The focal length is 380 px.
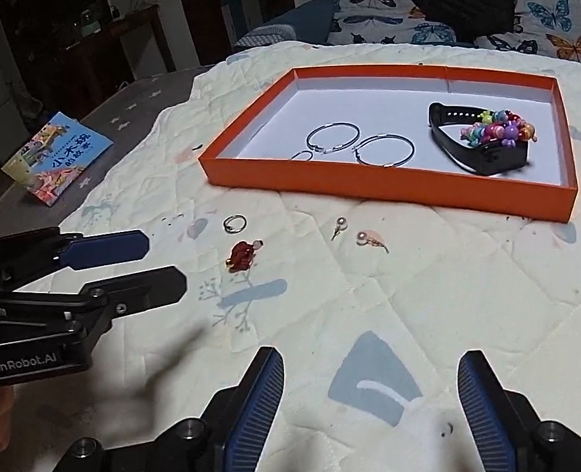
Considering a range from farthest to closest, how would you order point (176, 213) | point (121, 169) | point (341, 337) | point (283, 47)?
point (283, 47), point (121, 169), point (176, 213), point (341, 337)

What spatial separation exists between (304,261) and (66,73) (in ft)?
9.331

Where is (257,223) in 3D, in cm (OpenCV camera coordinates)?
(-2.3, -0.9, 27.1)

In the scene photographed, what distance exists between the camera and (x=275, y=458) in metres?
0.147

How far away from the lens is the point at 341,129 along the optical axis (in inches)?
13.59

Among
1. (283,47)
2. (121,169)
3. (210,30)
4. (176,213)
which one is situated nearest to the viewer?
(176,213)

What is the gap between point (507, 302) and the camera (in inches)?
6.65

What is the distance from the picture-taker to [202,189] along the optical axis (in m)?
0.332

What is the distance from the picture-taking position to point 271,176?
0.286 metres

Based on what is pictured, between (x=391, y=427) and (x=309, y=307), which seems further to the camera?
(x=309, y=307)

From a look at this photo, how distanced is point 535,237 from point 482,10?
5.022 ft

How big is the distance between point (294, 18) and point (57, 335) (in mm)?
1666

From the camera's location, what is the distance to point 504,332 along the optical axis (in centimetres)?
15.7

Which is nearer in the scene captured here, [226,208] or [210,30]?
[226,208]

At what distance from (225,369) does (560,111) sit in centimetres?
31.5

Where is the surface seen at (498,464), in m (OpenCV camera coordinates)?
(0.044, 0.052, 0.064)

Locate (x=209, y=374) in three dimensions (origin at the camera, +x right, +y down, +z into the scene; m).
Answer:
(-0.045, 0.071, 0.188)

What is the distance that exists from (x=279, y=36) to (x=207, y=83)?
3.244 ft

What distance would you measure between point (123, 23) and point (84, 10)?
0.726 meters

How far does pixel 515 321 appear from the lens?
0.522ft

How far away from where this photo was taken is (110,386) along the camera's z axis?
201mm

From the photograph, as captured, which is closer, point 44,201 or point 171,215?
point 171,215

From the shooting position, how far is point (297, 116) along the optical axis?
39.2cm
